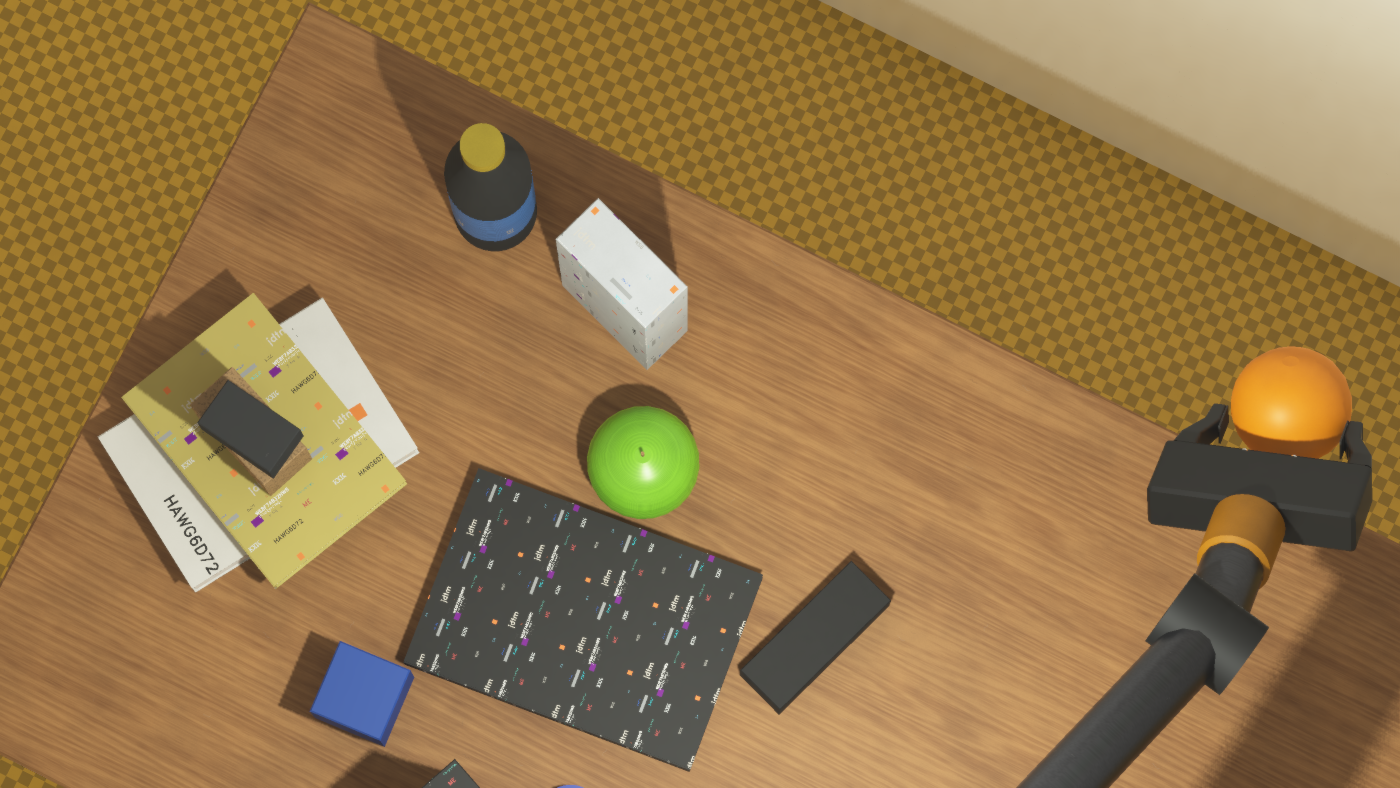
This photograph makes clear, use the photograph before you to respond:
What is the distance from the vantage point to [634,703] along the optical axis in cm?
352.9

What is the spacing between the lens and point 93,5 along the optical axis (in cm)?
436.4

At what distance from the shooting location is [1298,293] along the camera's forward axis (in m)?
4.327

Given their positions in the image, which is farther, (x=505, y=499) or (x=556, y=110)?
(x=556, y=110)

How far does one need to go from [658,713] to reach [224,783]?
310 mm

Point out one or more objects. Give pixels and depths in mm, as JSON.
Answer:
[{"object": "book", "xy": [298, 397], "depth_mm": 3540}, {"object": "bottle", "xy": [490, 188], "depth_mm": 3431}]

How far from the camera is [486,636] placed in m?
3.536

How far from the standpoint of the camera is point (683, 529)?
3568 mm

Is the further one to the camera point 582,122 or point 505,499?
point 582,122

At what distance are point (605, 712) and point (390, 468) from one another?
22.8cm

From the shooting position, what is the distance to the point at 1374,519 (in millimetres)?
4297

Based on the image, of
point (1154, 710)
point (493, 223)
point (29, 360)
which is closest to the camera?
point (1154, 710)

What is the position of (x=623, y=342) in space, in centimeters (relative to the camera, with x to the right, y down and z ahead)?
(-5.4, -3.7, 356.8)

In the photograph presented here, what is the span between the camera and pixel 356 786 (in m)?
3.539

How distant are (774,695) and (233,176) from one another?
541mm

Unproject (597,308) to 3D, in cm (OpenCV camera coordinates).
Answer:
(-7.2, -6.0, 353.4)

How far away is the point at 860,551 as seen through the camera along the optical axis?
11.697 feet

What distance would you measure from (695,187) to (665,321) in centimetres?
88.9
